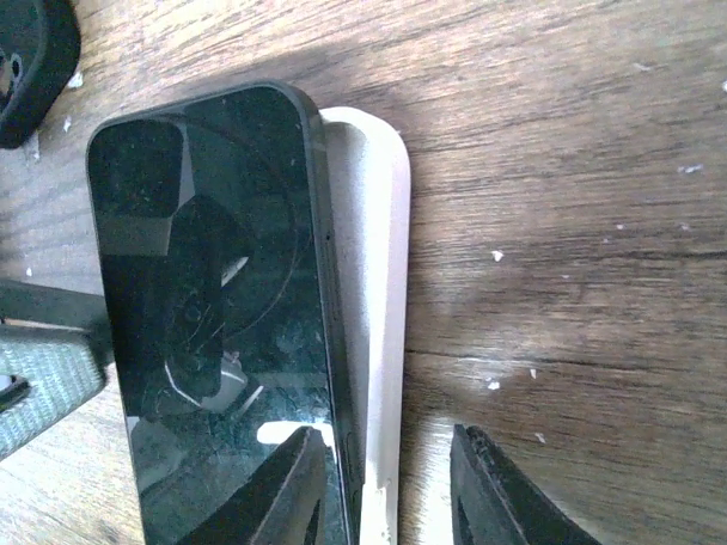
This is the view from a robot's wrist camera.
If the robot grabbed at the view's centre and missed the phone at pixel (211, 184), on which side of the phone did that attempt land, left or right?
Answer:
Right
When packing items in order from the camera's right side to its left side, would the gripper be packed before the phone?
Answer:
Yes
